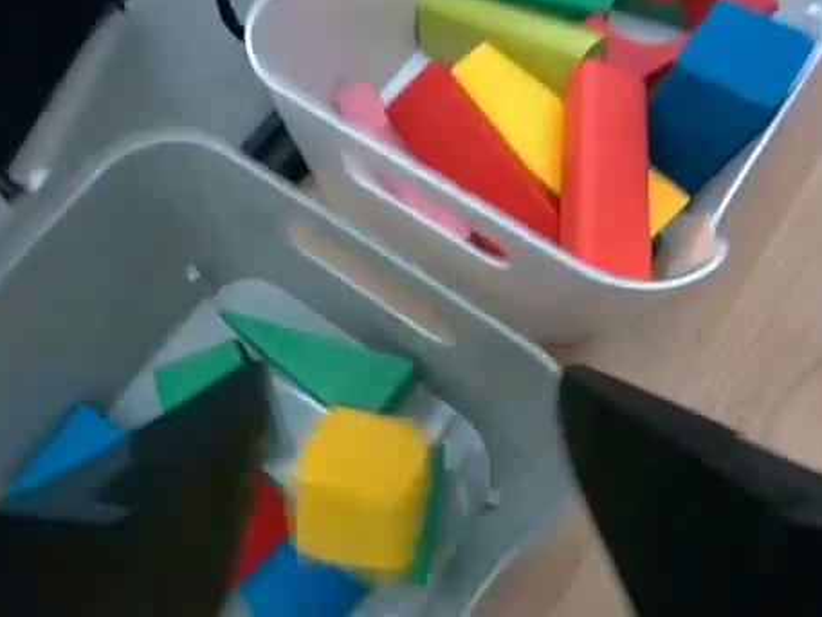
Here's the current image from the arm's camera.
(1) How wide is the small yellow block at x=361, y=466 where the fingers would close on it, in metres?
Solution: Approximately 0.030 metres.
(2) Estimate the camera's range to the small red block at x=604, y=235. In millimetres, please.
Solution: 159 millimetres or so.
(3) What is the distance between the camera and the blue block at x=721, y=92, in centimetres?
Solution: That's 16.5 centimetres.
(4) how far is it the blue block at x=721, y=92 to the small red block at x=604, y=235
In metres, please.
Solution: 0.056 metres or so.
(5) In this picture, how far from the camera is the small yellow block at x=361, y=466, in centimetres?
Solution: It's roughly 13.5 centimetres from the lens.
